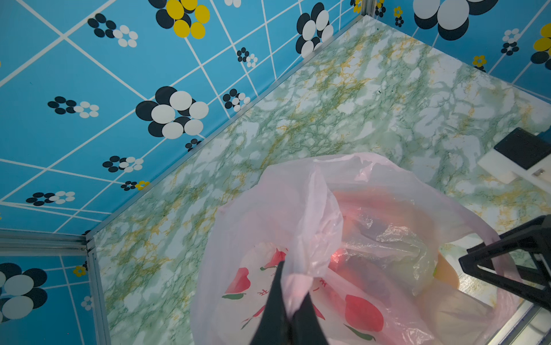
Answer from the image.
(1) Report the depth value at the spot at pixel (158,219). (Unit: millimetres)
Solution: 538mm or so.
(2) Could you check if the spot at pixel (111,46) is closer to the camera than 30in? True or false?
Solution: true
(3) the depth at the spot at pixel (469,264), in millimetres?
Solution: About 213mm.
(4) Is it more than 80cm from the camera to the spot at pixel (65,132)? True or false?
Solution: false
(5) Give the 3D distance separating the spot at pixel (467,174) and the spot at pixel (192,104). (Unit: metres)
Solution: ~0.695m
